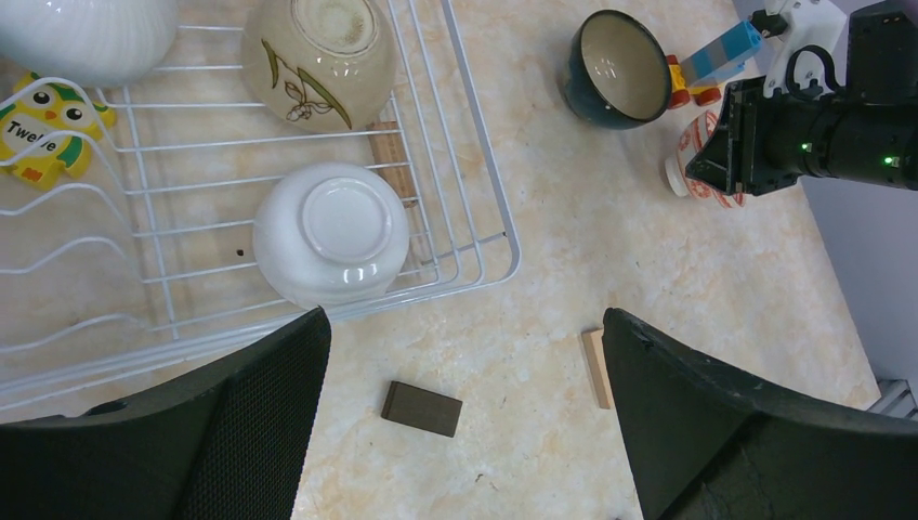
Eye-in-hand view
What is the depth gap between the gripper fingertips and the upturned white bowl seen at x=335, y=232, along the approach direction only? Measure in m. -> 0.127 m along the approach axis.
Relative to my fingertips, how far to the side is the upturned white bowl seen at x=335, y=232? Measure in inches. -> That's 3.4 in to the left.
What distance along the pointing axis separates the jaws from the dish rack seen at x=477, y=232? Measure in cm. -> Still 22.1 cm.
